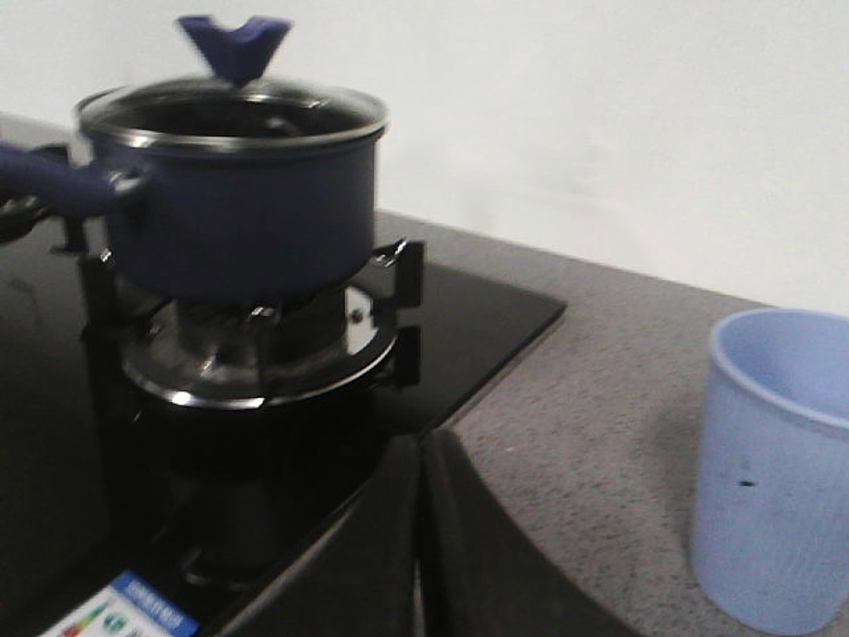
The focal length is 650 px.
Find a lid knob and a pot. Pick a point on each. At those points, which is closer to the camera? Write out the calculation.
Lid knob: at (240, 53), depth ≈ 35.2 cm
Pot: at (228, 179), depth ≈ 31.9 cm
Compare the depths: 31.9 < 35.2
Closer: pot
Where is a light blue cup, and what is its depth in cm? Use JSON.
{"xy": [771, 524], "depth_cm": 21.9}
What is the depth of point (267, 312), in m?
0.357
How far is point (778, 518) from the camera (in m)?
0.216
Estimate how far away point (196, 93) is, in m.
0.379
